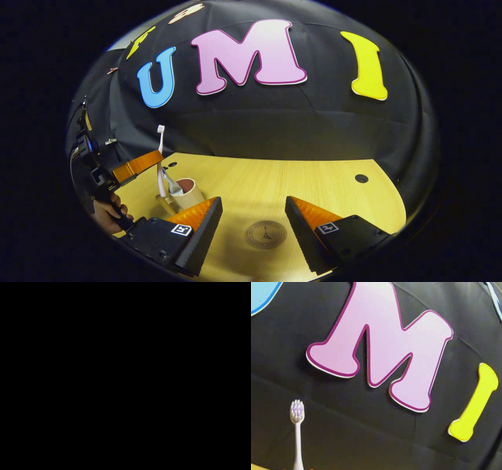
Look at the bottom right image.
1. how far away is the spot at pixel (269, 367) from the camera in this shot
About 31.9 centimeters
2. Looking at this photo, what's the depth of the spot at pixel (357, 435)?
About 42.3 centimeters
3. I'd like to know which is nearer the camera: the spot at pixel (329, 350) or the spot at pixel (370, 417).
The spot at pixel (329, 350)
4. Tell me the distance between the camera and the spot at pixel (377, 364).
About 41.3 centimeters
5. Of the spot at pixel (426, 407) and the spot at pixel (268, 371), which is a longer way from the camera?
The spot at pixel (426, 407)
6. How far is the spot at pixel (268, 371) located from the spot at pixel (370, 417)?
About 25.6 centimeters
